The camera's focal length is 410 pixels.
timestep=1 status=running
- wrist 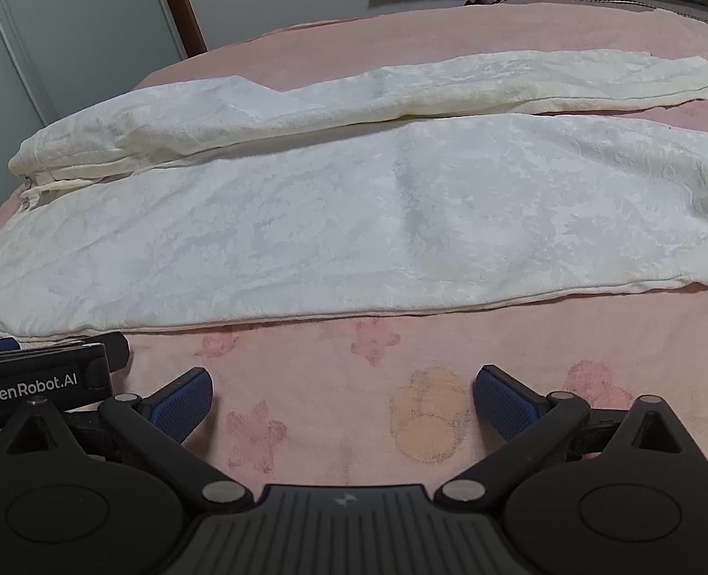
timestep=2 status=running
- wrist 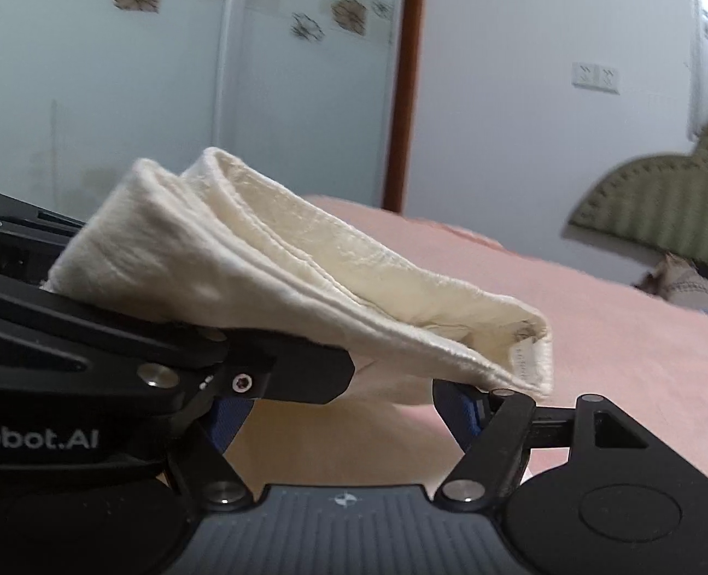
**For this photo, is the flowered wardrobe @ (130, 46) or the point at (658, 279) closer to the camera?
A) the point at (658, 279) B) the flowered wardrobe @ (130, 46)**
B

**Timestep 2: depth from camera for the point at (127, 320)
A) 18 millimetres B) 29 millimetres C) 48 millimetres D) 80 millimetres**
D

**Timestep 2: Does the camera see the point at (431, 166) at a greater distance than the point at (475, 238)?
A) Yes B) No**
A

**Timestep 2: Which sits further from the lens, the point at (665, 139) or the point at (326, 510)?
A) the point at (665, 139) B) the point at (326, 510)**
A

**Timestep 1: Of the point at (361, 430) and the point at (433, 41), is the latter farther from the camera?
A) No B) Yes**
B

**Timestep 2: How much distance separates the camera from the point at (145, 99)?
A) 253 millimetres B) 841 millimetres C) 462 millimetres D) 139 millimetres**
B

